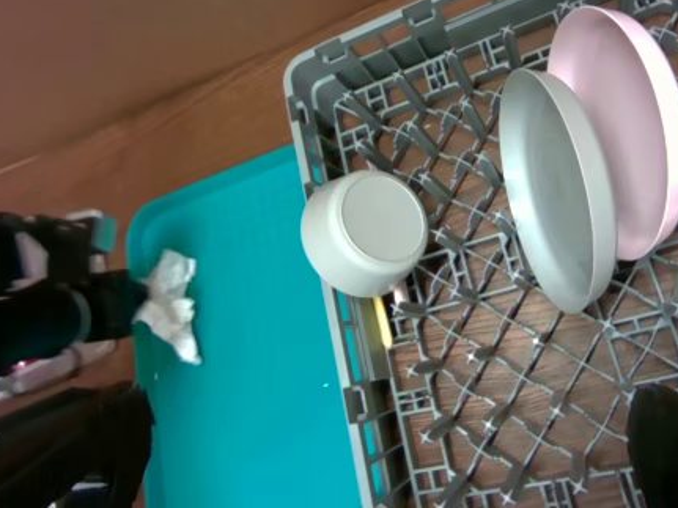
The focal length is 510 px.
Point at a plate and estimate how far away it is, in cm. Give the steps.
Pixel: (607, 58)
Edges: (586, 7), (671, 232)
Apparent size = sqrt((671 - 586)**2 + (232 - 7)**2) = 241 px
Actual size ~ 16.1 cm
Distance from the camera = focal length * actual size / apparent size = 510 * 16.1 / 241 = 34.1 cm
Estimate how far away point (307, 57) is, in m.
0.51
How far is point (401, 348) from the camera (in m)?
0.51
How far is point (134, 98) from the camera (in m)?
0.71
